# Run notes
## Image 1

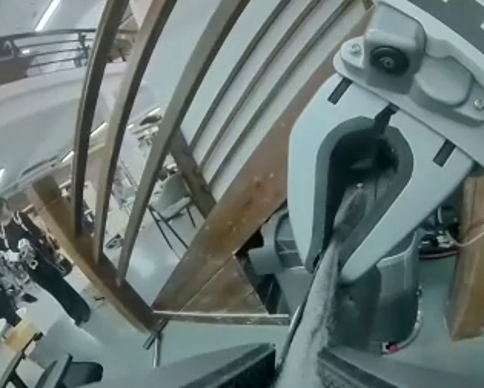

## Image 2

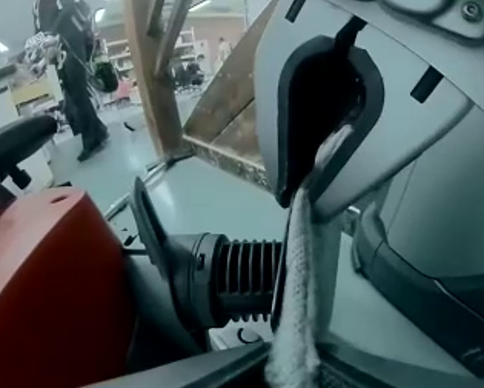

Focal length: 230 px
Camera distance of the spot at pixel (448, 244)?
roughly 28.8 centimeters
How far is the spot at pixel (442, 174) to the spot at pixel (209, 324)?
roughly 38.2 centimeters
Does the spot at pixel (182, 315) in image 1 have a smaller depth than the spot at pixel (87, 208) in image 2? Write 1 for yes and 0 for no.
0
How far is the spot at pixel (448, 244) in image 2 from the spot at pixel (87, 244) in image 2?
roughly 46.0 centimeters
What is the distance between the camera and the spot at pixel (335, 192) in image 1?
roughly 13.3 centimeters
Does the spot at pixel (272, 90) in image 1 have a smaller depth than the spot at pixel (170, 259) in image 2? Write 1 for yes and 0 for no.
0
